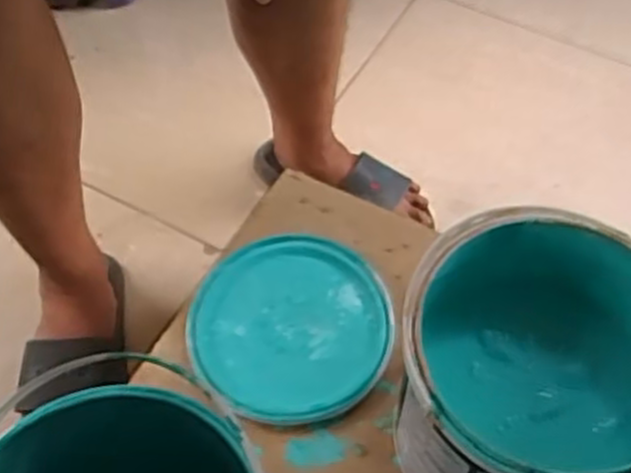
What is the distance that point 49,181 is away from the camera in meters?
0.70

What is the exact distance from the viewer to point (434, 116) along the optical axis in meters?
1.06

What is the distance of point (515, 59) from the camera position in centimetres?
110.9

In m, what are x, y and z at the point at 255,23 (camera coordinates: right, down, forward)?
(-0.058, -0.207, 0.721)

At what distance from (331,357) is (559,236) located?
0.23 m

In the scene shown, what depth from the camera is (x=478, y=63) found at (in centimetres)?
110.7

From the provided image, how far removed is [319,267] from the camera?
694 millimetres

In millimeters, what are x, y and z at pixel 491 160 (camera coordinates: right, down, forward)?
(234, -102, 988)

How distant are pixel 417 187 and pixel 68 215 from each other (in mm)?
424

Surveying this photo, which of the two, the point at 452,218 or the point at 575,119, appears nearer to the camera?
the point at 452,218

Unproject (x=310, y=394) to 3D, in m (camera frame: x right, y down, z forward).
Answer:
(-0.004, 0.132, 0.637)

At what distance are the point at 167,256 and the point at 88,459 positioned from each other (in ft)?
1.20

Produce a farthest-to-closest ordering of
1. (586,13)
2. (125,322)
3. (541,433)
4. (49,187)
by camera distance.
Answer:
(586,13), (125,322), (49,187), (541,433)

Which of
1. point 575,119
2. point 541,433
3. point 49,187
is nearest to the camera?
point 541,433

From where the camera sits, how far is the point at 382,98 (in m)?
1.08

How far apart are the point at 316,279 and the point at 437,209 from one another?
0.33 meters

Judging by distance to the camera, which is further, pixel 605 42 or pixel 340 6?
pixel 605 42

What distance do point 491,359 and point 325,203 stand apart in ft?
0.85

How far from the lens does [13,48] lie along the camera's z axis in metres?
0.60

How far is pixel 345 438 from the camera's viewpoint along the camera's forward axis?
619mm

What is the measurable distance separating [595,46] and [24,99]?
2.866 ft

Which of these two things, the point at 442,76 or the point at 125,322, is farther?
the point at 442,76

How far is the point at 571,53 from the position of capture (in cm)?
112.6
